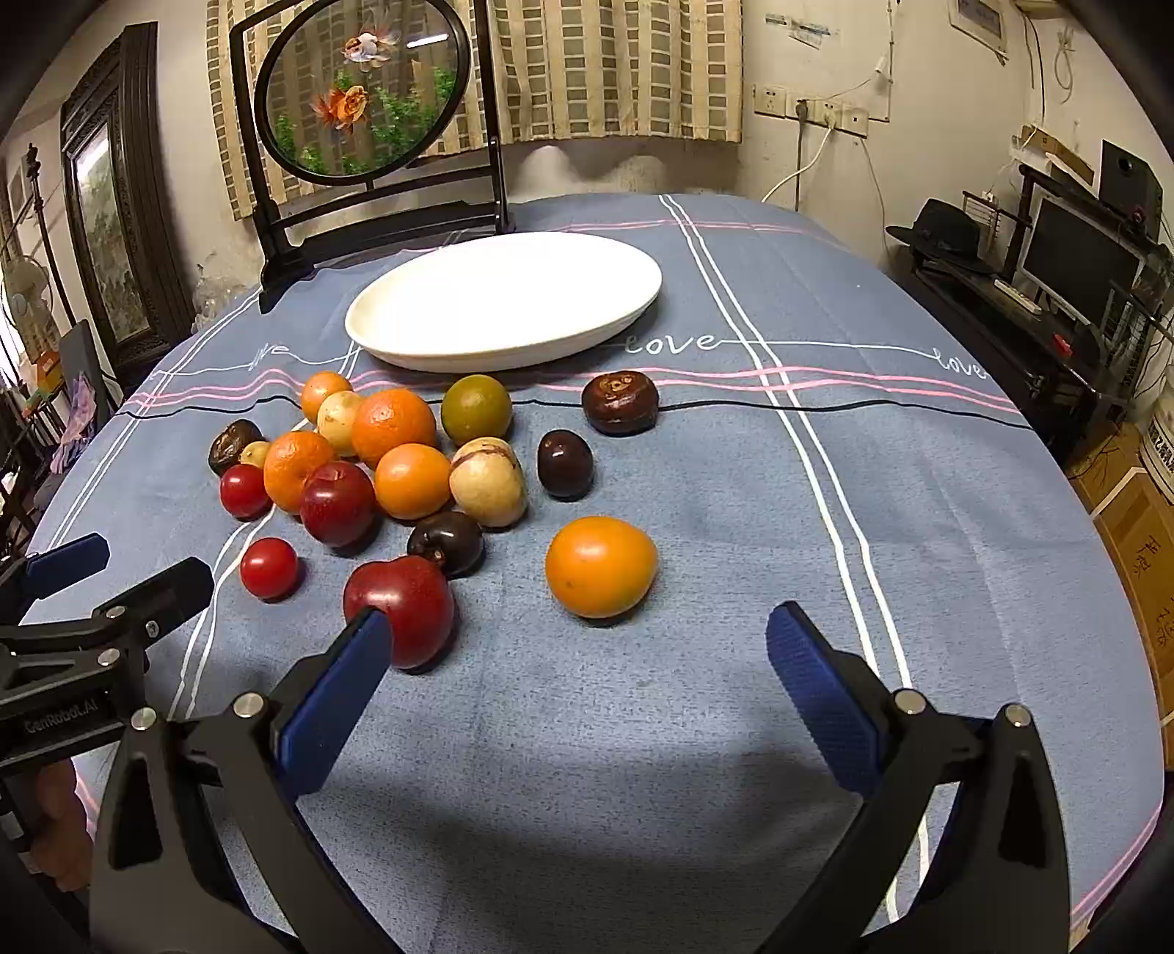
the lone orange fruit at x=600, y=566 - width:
4.0 centimeters.
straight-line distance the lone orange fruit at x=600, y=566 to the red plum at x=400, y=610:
6.9 centimeters.
